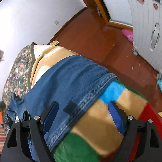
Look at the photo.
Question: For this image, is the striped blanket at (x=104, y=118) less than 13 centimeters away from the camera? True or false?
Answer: true

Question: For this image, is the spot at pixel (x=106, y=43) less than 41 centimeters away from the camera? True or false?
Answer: false

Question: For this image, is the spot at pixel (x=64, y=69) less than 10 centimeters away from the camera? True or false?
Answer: false

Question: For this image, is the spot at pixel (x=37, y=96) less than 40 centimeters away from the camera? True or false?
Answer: true

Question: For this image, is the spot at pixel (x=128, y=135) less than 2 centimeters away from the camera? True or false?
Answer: false

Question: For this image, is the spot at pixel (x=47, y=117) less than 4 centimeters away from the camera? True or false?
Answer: false

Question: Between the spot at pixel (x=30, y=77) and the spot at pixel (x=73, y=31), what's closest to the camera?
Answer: spot at pixel (x=30, y=77)

